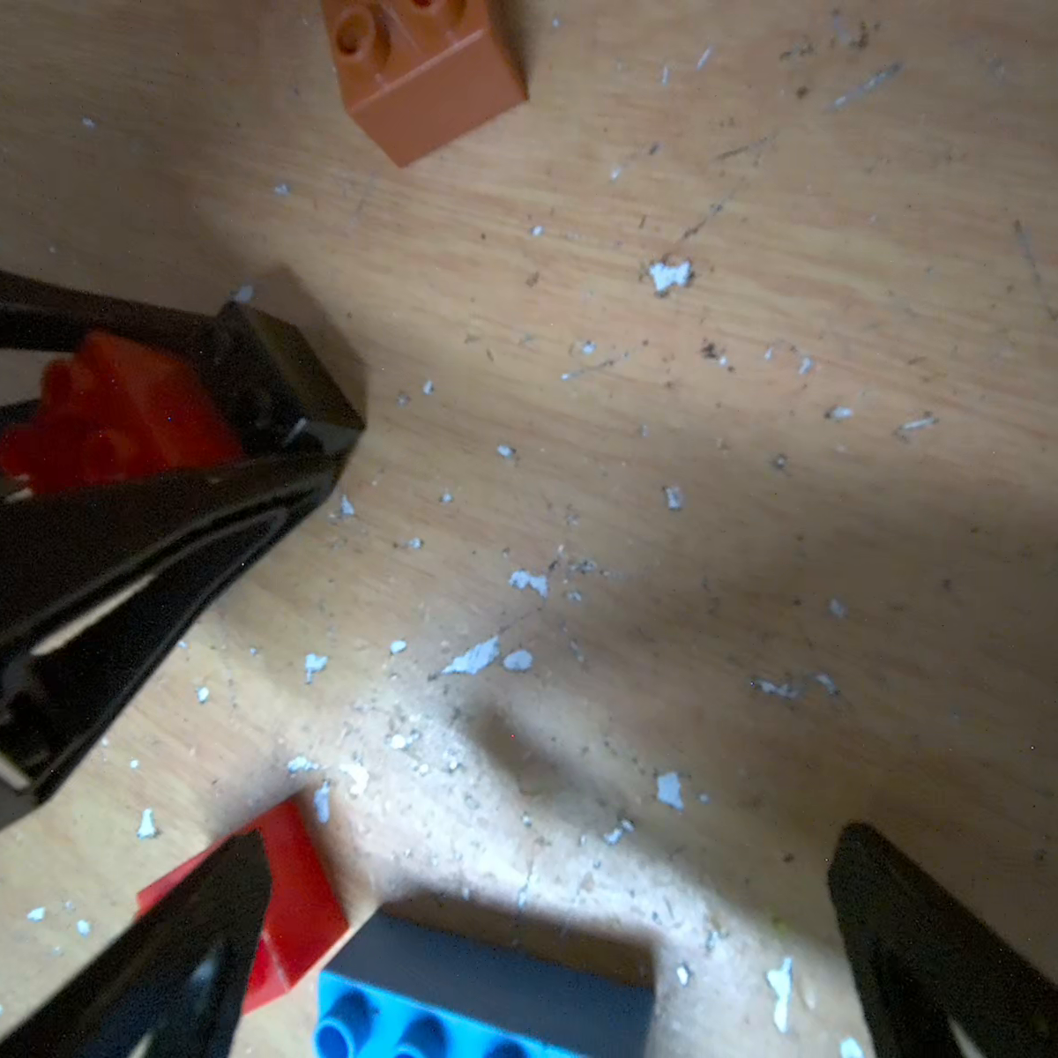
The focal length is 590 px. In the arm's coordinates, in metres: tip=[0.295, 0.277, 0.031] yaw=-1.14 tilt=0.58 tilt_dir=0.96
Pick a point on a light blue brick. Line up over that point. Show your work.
Light blue brick: pixel (482, 999)
Spot straight below the gripper: (576, 798)
Offset right in the picture: about -0.015 m
Offset up in the picture: about -0.032 m
Picture right, in the arm's axes = (cos(yaw), sin(yaw)) = (cos(-1.14), sin(-1.14)) = (0.418, -0.909)
Picture up, in the arm's axes = (-sin(yaw), cos(yaw)) = (0.909, 0.418)
Move = offset right * picture right + offset up * picture up = -0.015 * (0.418, -0.909) + (-0.032) * (0.909, 0.418) = (-0.035, 0.000) m
Goal = tip + move = (0.295, 0.277) + (-0.035, 0.000) = (0.260, 0.277) m
Length of the move = sqrt((-0.035)^2 + 0.000^2) = 0.035 m
Lined up before moving (within 0.02 m)? 0.035 >= 0.02, so no
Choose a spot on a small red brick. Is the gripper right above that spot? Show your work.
Small red brick: pixel (300, 897)
Spot straight below the gripper: (576, 798)
Offset right in the picture: about -0.060 m
Offset up in the picture: about -0.025 m
Picture right, in the arm's axes = (cos(yaw), sin(yaw)) = (cos(-1.14), sin(-1.14)) = (0.418, -0.909)
Picture up, in the arm's axes = (-sin(yaw), cos(yaw)) = (0.909, 0.418)
Move = offset right * picture right + offset up * picture up = -0.060 * (0.418, -0.909) + (-0.025) * (0.909, 0.418) = (-0.048, 0.044) m
Goal = tip + move = (0.295, 0.277) + (-0.048, 0.044) = (0.247, 0.321) m
Length of the move = sqrt((-0.048)^2 + 0.044^2) = 0.065 m
Lined up (within 0.02 m)? 0.065 >= 0.02, so no
